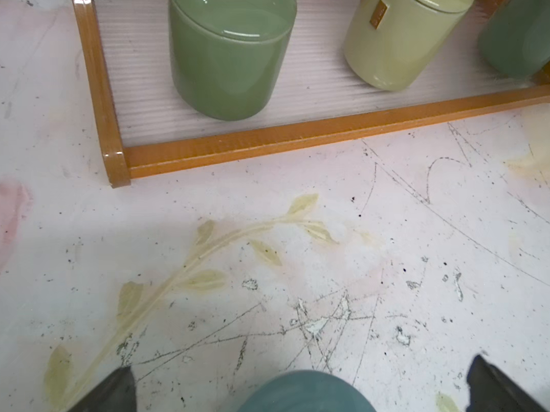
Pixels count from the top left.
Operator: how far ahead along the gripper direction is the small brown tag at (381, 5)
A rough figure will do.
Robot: 9 in forward.
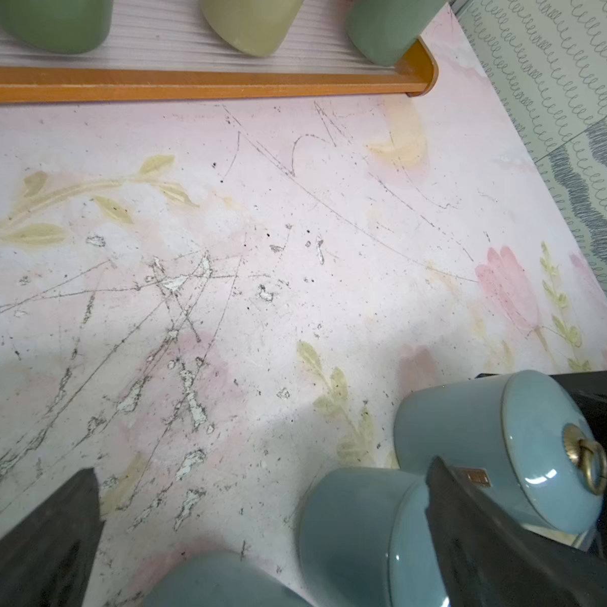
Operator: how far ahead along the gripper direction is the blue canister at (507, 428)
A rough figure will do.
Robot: 3 in forward.
